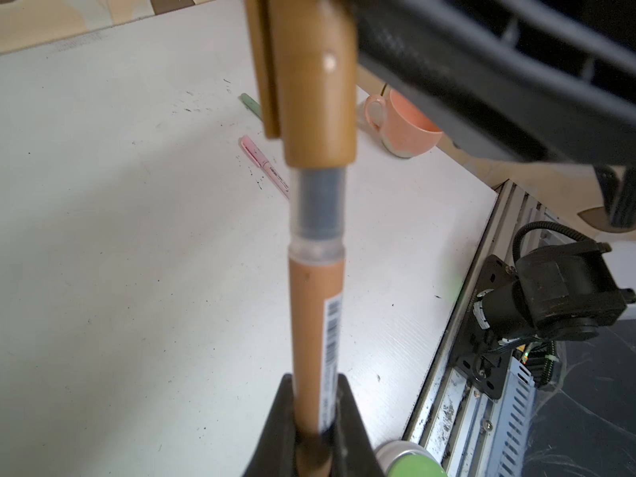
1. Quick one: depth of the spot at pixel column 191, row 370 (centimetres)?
~26.4 cm
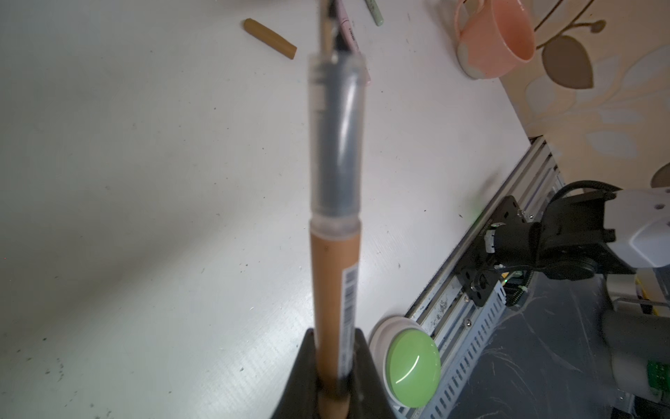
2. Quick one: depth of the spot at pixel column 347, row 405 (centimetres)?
~7.3 cm
